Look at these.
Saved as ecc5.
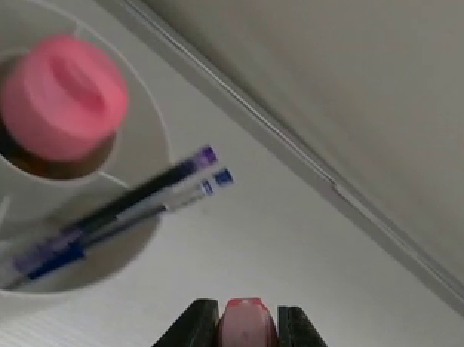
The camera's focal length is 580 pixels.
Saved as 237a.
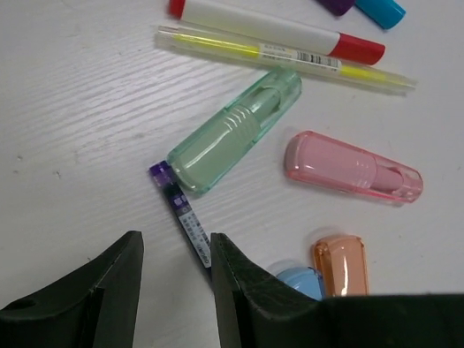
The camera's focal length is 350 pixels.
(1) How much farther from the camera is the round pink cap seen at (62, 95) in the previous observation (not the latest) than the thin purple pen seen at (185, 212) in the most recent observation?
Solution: 4.3 cm
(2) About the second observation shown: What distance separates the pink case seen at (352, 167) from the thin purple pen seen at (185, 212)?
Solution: about 9.6 cm
